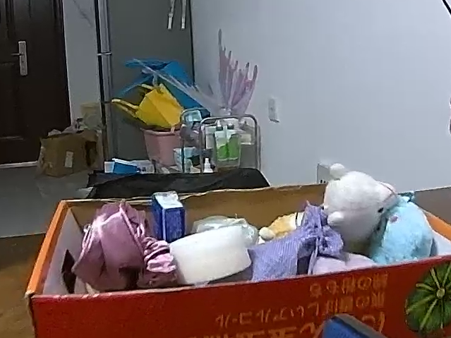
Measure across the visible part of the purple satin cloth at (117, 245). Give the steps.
Real size: about 6.2 cm
Edges: (81, 249), (166, 242)
Size in the image = sqrt((166 - 81)^2 + (249 - 242)^2) = 85 px
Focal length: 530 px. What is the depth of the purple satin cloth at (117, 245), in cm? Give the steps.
Depth = focal length * real size / size in the image = 530 * 6.2 / 85 = 38.7 cm
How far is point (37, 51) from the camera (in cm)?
464.8
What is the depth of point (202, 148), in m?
2.17
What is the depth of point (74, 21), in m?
4.65
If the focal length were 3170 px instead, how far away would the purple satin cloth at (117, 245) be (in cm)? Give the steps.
Depth = focal length * real size / size in the image = 3170 * 6.2 / 85 = 231.2 cm
